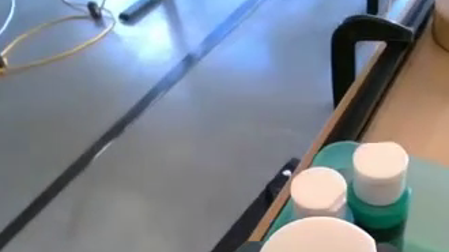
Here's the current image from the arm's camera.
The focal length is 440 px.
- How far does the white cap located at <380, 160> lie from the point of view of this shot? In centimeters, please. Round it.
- 22 centimetres.
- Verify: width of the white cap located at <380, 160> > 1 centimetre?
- Yep.
